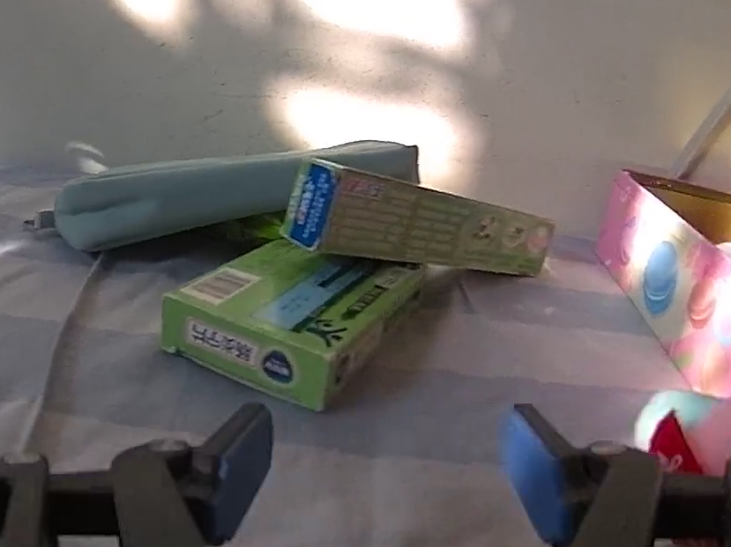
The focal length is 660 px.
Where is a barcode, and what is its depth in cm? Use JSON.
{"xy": [227, 281], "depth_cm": 28.3}
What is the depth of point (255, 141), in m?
0.50
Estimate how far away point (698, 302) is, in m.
0.33
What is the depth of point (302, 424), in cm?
24.7
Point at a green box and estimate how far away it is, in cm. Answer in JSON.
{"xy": [339, 210], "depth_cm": 29.7}
